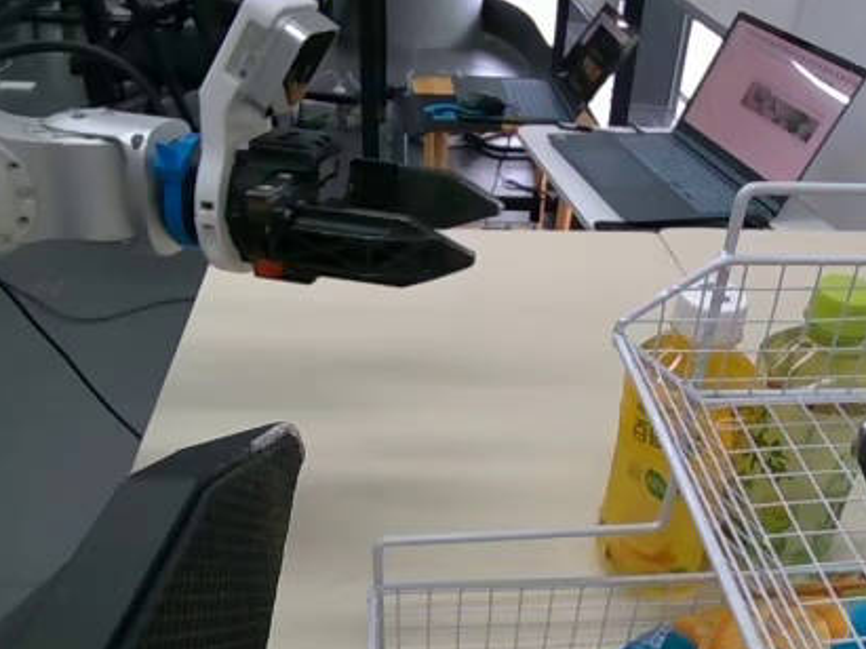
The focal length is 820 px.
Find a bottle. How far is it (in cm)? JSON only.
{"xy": [829, 348], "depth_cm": 37.5}
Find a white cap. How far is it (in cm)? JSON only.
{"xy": [713, 331], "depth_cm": 32.9}
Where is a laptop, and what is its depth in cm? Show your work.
Position in the image: (774, 95)
Edges: (607, 203), (830, 55)
Apparent size = √((830 - 607)² + (203 - 55)²) = 268 px
Real size ≈ 35.8 cm
Distance from the camera = focal length × real size / apparent size = 820 × 35.8 / 268 = 109.5 cm
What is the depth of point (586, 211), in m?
1.013
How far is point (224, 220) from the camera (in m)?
0.365
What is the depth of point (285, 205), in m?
0.357
